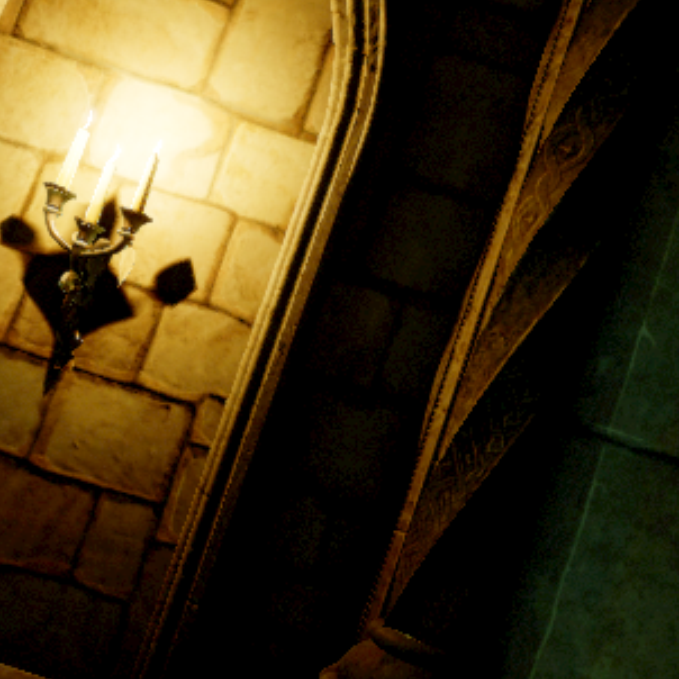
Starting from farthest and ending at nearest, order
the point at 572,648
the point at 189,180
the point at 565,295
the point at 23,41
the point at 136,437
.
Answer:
1. the point at 23,41
2. the point at 189,180
3. the point at 136,437
4. the point at 565,295
5. the point at 572,648

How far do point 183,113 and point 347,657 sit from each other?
2512 mm

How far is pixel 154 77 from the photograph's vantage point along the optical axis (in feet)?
12.2

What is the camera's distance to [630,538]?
84.1 inches

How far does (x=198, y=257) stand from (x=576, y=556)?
2.16 m

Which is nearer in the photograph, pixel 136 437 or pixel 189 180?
pixel 136 437

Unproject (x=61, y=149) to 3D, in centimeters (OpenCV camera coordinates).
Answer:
(-117, -79, 372)

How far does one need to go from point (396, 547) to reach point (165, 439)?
117 centimetres

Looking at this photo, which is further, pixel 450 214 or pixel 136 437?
pixel 136 437

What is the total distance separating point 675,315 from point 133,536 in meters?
2.42

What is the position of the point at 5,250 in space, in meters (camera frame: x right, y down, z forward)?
(-1.41, -0.34, 3.66)

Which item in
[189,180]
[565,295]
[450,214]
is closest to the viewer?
[565,295]

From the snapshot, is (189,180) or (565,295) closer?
(565,295)

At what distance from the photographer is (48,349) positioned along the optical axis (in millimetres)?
3530

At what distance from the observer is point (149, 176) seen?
3432mm

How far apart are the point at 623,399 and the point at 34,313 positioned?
2602 mm

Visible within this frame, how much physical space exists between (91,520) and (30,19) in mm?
2282

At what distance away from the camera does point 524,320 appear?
2532 millimetres

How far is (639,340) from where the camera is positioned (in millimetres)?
2278

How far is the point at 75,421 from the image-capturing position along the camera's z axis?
344cm

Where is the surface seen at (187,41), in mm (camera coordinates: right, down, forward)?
(-618, -1292, 3728)

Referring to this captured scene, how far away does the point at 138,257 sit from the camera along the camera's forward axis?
355 centimetres

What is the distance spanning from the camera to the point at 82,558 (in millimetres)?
3295
